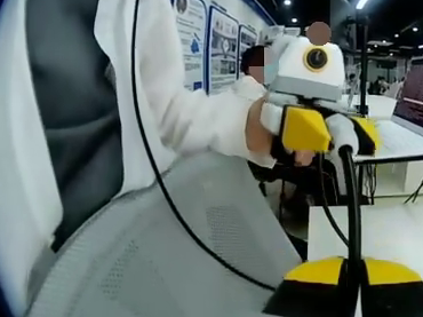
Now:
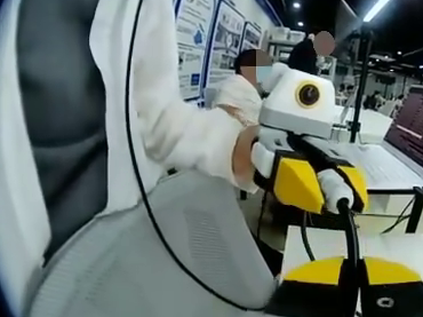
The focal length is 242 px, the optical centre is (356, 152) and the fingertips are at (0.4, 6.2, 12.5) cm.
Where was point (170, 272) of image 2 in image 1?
[190, 253]
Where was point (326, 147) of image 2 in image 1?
[336, 106]
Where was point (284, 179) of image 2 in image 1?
[291, 125]
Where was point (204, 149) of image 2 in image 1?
[216, 129]
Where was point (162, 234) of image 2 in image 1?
[180, 213]
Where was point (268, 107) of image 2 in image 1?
[276, 73]
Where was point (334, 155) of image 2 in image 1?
[344, 110]
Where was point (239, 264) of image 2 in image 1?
[263, 244]
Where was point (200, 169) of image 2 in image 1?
[215, 150]
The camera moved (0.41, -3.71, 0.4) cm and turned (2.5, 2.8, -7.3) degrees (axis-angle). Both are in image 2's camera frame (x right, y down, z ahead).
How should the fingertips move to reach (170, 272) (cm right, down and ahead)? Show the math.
Match in image 1: (190, 253)
Lens distortion: too large to triangulate
Depth by eye ≈ 16.9 cm
Right of the camera ≈ -18.9 cm
Down from the camera ≈ 12.3 cm
Offset = (right, down, depth) - fingertips = (-18.9, 12.3, 16.9) - (0.4, 6.2, 12.5) = (-19.3, 6.1, 4.4) cm
Would the fingertips close on that exact spot? no
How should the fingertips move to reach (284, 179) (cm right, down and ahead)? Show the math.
Match in image 1: (291, 125)
Lens distortion: small
Without the rotation = (291, 125) rotated by (-2.5, -2.8, 7.3) degrees = (282, 126)
Parallax in y = 126 - 179 = -53 px
Pixels from centre = 126 - 152 = -26 px
Depth = (focal length × move down - pixels from centre × move ahead) / parallax = (242 × (-3.71) - (-26) × 0.4) / (-53) = (-897.82 - (-10.4)) / (-53) = -887.42 / (-53) = 16.7 cm
Right of the camera ≈ -5.2 cm
Down from the camera ≈ 1.9 cm
Offset = (right, down, depth) - fingertips = (-5.2, 1.9, 16.7) - (0.4, 6.2, 12.5) = (-5.6, -4.3, 4.2) cm
Would the fingertips close on that exact spot? no
